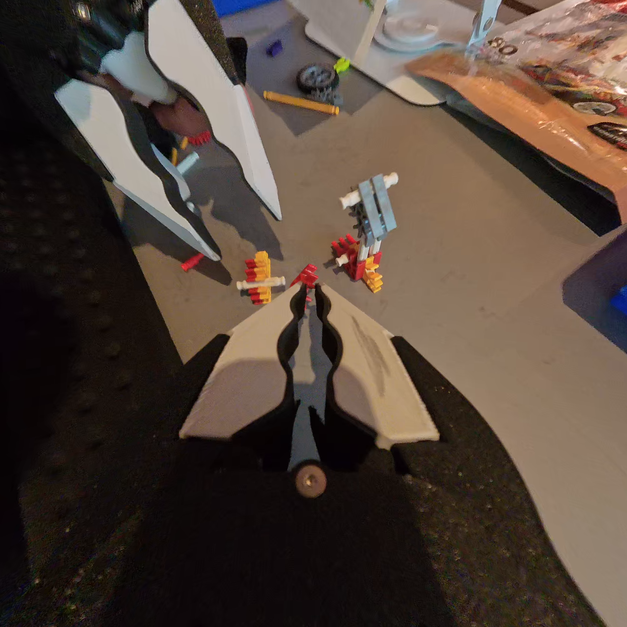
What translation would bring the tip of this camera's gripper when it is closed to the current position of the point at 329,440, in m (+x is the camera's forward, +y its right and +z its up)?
(0.002, 0.009, -0.089)

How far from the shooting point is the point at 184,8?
115mm

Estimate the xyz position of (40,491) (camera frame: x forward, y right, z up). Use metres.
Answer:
(0.138, -0.143, -0.094)

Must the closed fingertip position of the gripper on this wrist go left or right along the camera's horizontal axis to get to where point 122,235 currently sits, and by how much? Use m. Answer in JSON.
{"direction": "left", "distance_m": 0.156}

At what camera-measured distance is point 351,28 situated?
0.219 m

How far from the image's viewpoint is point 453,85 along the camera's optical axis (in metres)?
0.241

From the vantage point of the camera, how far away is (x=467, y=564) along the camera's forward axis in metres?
0.042

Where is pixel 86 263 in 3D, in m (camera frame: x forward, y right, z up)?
(0.191, -0.165, 0.036)

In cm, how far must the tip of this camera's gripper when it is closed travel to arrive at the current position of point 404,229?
10.4

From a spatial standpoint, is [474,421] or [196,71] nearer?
[474,421]

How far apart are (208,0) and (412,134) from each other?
19.6 cm

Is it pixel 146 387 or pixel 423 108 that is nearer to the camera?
pixel 146 387

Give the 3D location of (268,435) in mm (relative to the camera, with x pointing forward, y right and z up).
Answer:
(68, -12, -32)

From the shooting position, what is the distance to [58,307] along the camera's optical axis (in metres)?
0.179

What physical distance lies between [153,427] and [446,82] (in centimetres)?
34.2

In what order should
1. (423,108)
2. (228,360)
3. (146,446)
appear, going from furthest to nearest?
(423,108), (228,360), (146,446)

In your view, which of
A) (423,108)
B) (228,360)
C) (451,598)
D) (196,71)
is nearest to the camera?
(451,598)

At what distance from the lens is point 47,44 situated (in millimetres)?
115

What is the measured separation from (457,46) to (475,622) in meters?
0.430

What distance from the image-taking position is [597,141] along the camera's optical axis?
0.198 metres

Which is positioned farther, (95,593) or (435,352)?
(435,352)

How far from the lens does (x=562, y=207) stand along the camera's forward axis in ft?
0.668

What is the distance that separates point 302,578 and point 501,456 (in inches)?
1.94

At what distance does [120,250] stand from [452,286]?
0.249m

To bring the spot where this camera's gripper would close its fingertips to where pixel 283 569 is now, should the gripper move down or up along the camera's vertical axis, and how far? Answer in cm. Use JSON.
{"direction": "down", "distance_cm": 5.5}

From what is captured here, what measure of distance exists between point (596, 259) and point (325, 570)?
256 millimetres

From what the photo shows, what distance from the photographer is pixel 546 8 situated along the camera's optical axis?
0.311 metres
